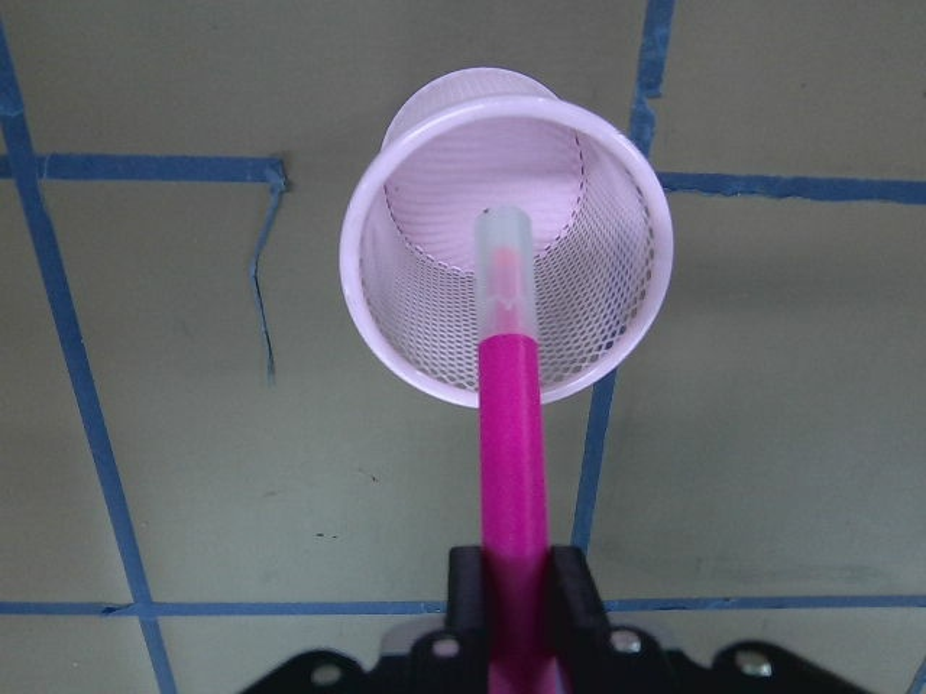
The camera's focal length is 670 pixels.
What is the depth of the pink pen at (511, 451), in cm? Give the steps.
Real size ≈ 1.5 cm
Edge pixels: (481, 453), (545, 449)
Size in pixels = √((545 − 481)² + (453 − 449)²) = 64 px
Depth = focal length × real size / size in pixels = 670 × 1.5 / 64 = 15.7 cm
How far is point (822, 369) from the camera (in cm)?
31.9
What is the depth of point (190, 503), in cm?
34.1
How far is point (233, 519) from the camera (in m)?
0.347
